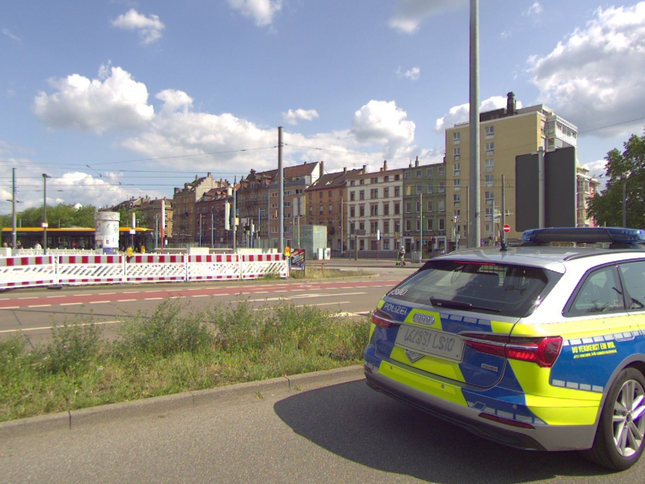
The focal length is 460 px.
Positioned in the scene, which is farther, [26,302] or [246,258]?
[246,258]

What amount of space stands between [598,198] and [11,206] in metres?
78.8

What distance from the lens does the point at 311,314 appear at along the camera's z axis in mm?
7100

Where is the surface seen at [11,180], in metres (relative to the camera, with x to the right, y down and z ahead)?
(-23.54, -4.48, 33.20)

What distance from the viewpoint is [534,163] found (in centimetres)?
992

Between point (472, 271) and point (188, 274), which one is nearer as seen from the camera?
point (472, 271)

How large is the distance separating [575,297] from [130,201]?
34033 millimetres

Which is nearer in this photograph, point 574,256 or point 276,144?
point 574,256

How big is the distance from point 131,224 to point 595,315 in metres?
36.9

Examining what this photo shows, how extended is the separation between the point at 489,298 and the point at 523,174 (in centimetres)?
749

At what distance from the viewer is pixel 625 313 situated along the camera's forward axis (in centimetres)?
357

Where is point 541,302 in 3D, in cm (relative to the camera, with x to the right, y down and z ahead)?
(141, 37, 312)

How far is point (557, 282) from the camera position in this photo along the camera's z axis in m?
3.25

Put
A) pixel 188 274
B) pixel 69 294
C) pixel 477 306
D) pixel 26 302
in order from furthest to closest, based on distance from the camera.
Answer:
pixel 188 274 > pixel 69 294 > pixel 26 302 > pixel 477 306

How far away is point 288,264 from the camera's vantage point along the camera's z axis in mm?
19474

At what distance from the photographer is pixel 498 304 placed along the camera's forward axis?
3.60 m

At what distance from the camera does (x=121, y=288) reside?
14.1 metres

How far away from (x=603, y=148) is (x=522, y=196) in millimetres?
81922

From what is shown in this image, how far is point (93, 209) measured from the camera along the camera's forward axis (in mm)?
20160

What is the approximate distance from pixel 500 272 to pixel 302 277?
15389mm

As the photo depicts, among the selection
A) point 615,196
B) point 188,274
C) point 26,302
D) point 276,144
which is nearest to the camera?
point 26,302

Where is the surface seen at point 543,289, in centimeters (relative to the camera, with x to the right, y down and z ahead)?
(149, 31, 328)

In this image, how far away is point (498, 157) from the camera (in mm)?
80559
